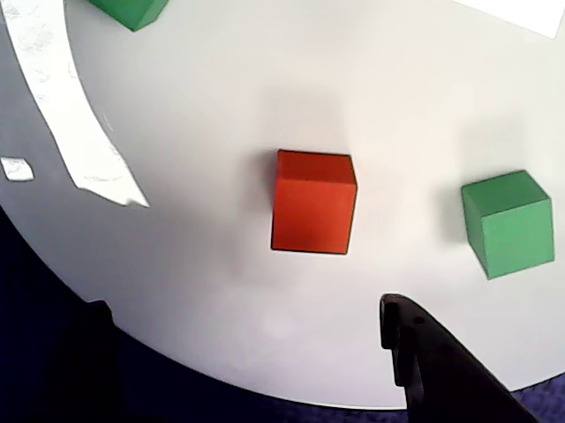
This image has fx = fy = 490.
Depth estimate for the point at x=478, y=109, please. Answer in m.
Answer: 0.136 m.
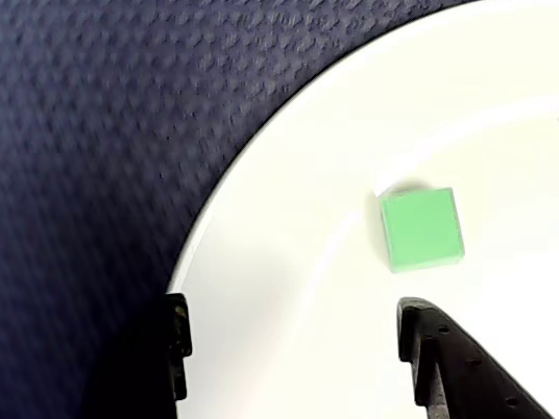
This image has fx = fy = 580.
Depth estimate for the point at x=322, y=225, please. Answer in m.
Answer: 0.177 m.
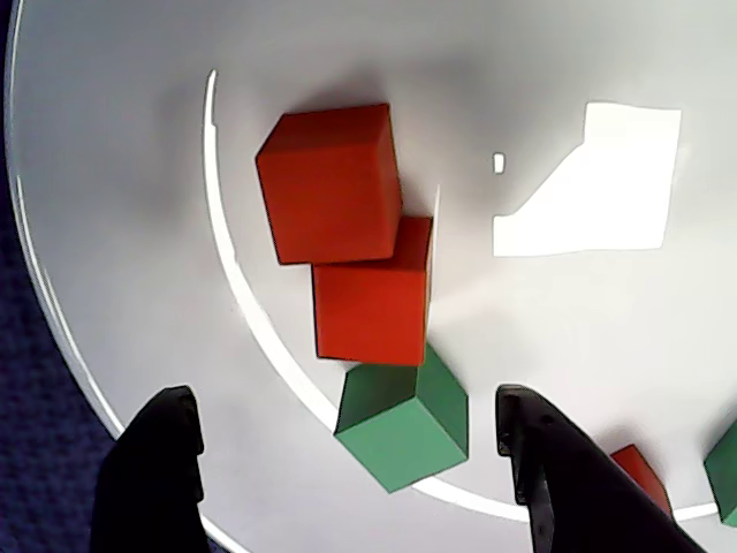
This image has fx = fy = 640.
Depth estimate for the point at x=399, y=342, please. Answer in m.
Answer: 0.114 m.
